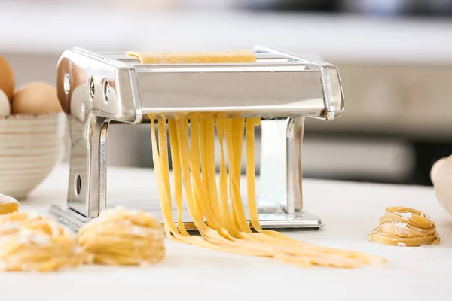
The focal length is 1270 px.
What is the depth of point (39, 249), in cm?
103.9
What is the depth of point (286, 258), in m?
1.088
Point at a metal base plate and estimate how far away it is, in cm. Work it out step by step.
Pixel: (264, 218)
Endpoints: (50, 211), (321, 223)
Apparent span = √((321 - 50)² + (223 - 211)²) = 271 px
True span ≈ 26.1 cm
Distance = focal length · true span / apparent span = 1270 · 26.1 / 271 = 122.3 cm
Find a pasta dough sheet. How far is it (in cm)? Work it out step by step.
Pixel: (194, 56)
Endpoints: (128, 55), (255, 56)
Apparent span = √((255 - 128)² + (56 - 55)²) = 127 px
True span ≈ 12.1 cm
Distance = focal length · true span / apparent span = 1270 · 12.1 / 127 = 121.0 cm
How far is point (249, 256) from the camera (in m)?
1.101
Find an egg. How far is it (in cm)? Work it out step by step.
Pixel: (35, 99)
Endpoints: (12, 101), (57, 97)
Apparent span = √((57 - 12)² + (101 - 97)²) = 45 px
True span ≈ 4.8 cm
Distance = focal length · true span / apparent span = 1270 · 4.8 / 45 = 135.5 cm
